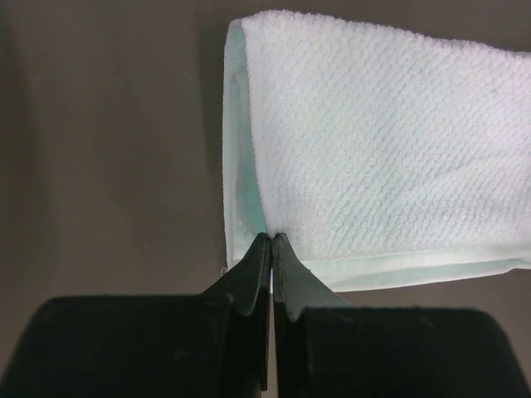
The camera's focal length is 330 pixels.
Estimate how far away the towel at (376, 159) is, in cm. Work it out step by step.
Actual span ~ 14.5 cm
Endpoints: (376, 26), (376, 288)
Span in pixels = 288 - 26 = 262 px
Distance from the camera = focal length * actual span / span in pixels = 330 * 14.5 / 262 = 18.3 cm
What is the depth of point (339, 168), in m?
0.164
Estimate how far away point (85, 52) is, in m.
0.144
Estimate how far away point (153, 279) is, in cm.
17.1
